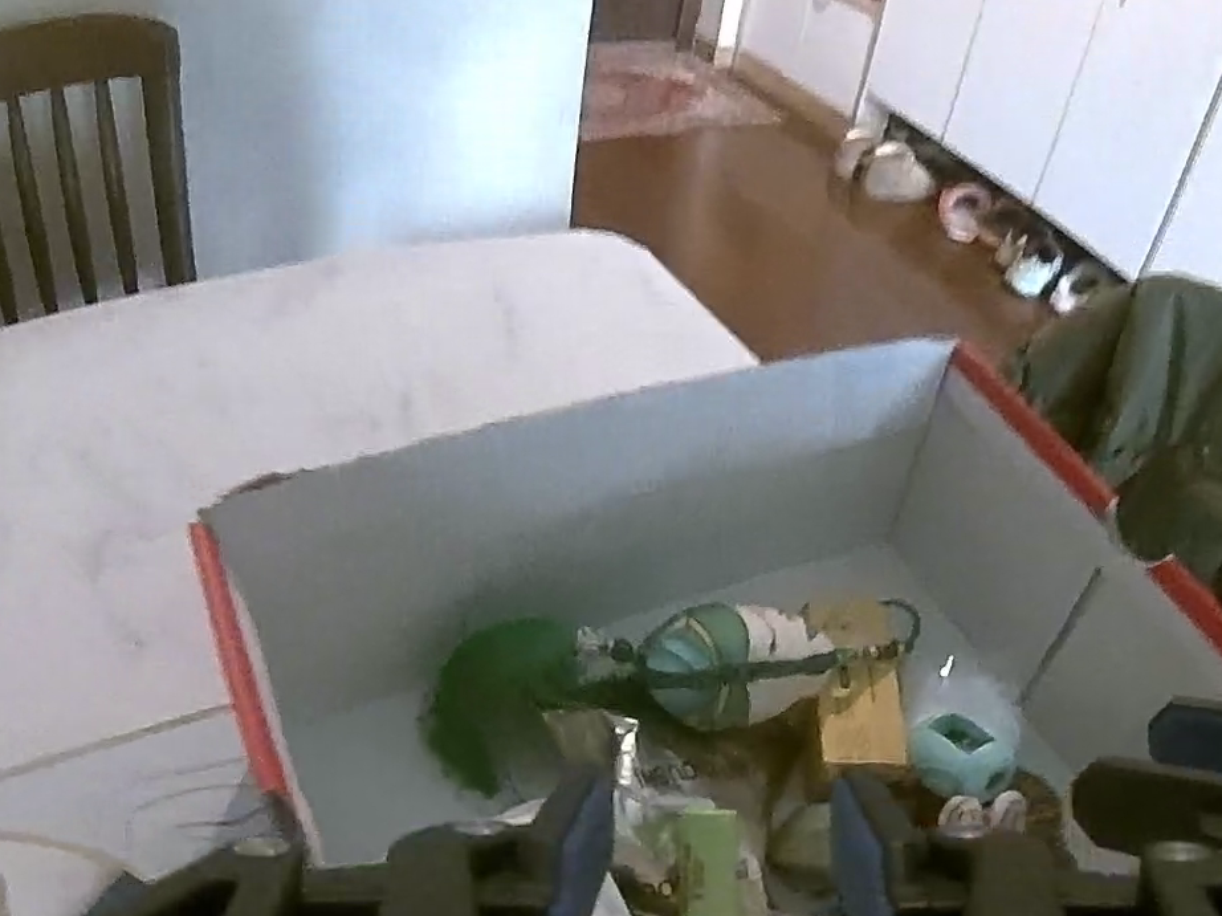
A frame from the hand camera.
**Question:** If a loop walks image rows from top to bottom, which of the light-green tube or the pale teal cube-like toy does it hit last?
**Answer:** the light-green tube

**Question:** To help a person at the camera spot the egg-shaped green-and-white pouch, should I tell them it's right or left of the dark green feather?
**Answer:** right

**Question:** Poking the pale teal cube-like toy so it drifts away from the dark green feather: left or right side, as the camera sees it?
**Answer:** left

**Question:** If we cropped this photo down to only its left half, would the part of the small tan carton at (863, 725) still be in it?
**Answer:** no

**Question:** Suppose the small tan carton at (863, 725) gets bumped rightward in the photo. Does that move it toward the centre?
**Answer:** no

**Question:** For someone opposite the camera, to bring the pale teal cube-like toy closer to the light-green tube, should I say move it to your right or left?
**Answer:** right

